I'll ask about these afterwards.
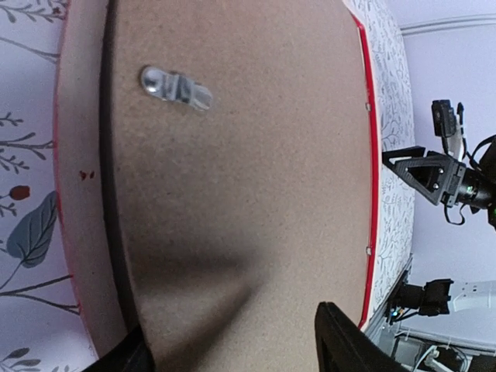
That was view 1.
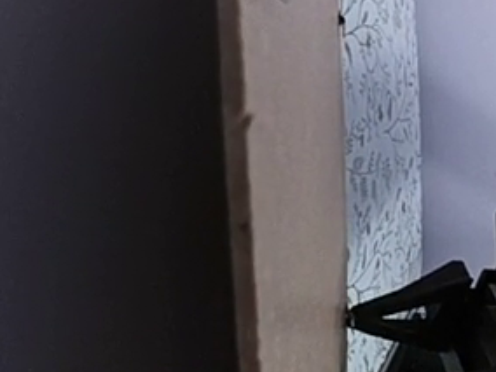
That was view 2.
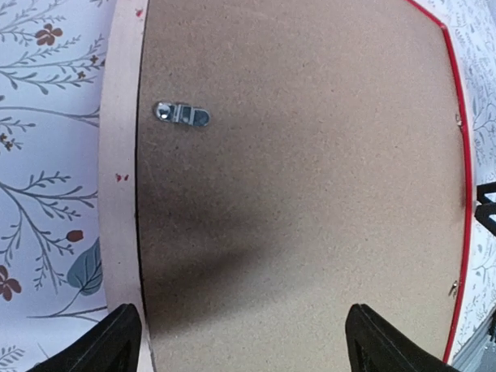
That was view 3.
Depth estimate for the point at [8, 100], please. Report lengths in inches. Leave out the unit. 3.7
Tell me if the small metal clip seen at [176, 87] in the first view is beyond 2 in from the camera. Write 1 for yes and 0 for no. 1
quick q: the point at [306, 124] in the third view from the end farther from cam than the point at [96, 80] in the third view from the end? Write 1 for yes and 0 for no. 1
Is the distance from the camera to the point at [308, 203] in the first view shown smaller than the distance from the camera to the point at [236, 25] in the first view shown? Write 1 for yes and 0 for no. 0
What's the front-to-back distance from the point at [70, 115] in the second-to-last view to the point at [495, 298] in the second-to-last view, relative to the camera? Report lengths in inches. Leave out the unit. 6.9
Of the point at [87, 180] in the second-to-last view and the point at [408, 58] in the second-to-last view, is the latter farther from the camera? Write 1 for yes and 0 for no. 1
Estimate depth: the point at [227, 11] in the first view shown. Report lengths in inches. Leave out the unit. 4.8
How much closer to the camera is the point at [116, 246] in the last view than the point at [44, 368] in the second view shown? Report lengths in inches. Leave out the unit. 1.7
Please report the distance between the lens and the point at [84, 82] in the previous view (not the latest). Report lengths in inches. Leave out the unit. 6.7
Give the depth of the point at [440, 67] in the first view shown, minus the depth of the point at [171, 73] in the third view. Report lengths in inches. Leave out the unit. 19.1
